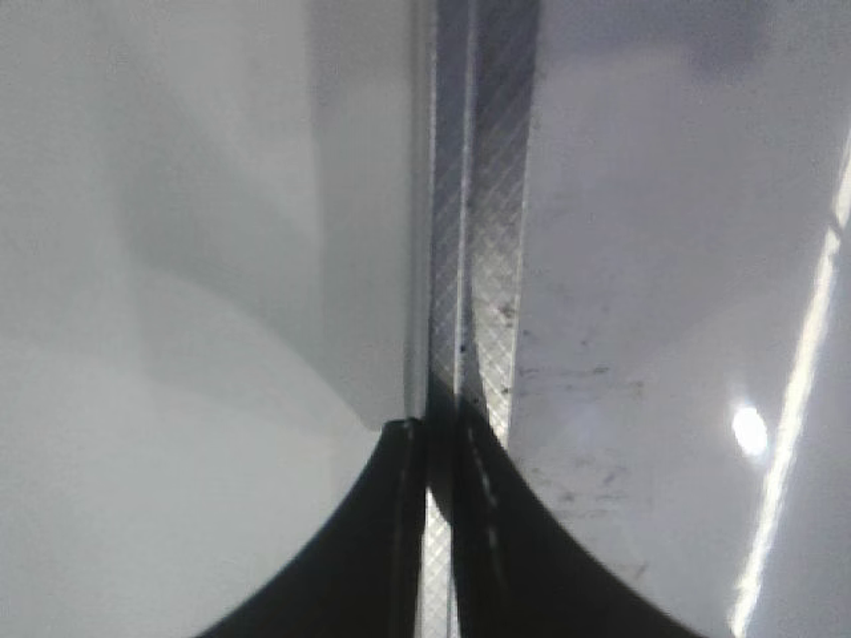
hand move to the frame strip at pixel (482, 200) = right: 1 cm, up: 5 cm and forward: 1 cm
